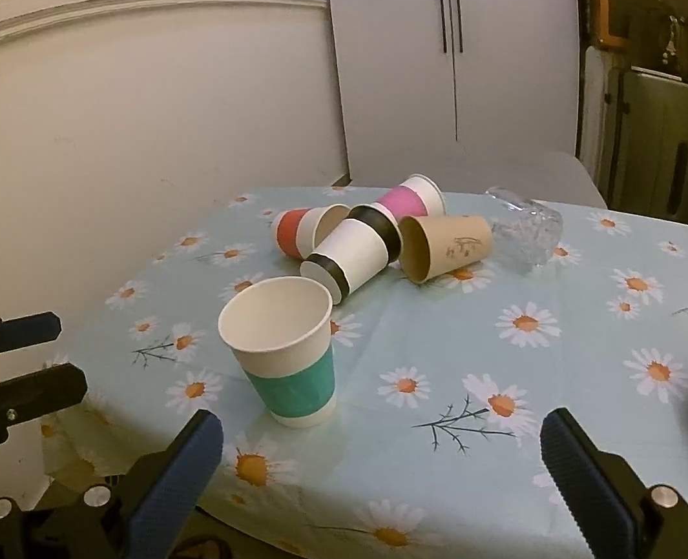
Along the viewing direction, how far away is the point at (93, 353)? 384 millimeters
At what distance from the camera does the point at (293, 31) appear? 1264 millimeters
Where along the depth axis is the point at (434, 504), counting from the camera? 206 millimeters
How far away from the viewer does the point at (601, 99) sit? 1042 millimeters
